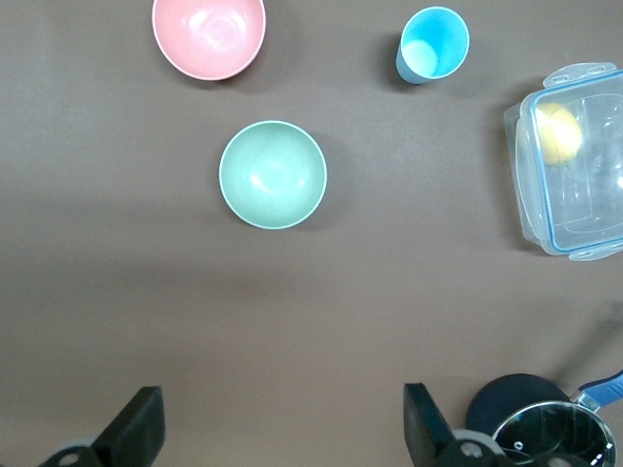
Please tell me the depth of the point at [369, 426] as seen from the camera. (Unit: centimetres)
About 62.3 centimetres.
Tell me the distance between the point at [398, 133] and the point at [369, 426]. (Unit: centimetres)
About 44.2 centimetres.
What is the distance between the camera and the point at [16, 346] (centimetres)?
About 60.4 centimetres.
